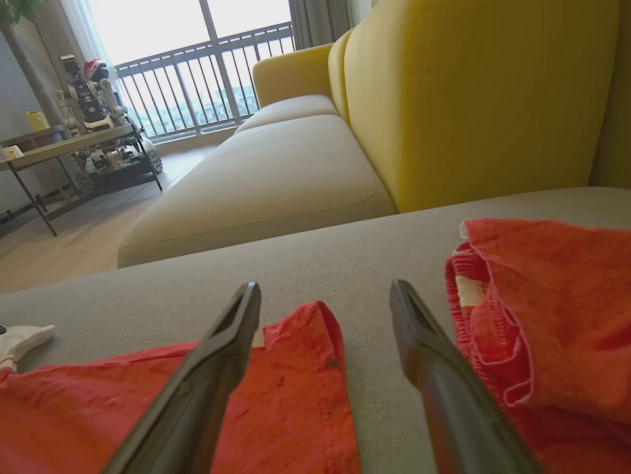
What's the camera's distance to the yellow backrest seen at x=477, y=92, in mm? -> Estimated at 484 mm.
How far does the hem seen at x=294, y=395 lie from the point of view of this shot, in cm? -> It's about 19.1 cm away.
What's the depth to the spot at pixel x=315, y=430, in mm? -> The spot at pixel x=315, y=430 sits about 171 mm away.
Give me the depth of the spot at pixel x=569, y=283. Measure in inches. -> 7.1 in.
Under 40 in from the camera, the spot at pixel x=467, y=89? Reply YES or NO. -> YES
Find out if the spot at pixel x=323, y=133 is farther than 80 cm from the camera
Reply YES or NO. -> YES
